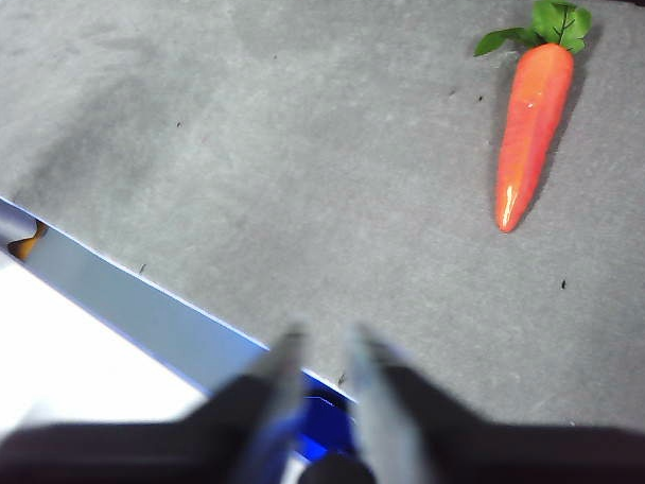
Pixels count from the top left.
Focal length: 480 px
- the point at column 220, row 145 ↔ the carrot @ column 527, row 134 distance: 11 in
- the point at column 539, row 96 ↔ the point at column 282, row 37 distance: 11 in
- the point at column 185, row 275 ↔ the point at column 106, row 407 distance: 5 in
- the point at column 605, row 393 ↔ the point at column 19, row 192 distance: 23 in
